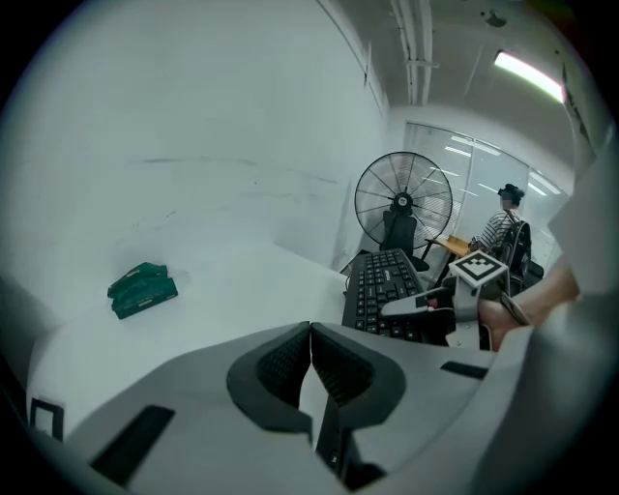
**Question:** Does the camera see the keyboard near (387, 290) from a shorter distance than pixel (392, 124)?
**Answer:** yes

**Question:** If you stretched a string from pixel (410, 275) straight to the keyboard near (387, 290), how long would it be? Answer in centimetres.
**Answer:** 6.6

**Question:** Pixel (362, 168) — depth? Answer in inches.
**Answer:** 52.0

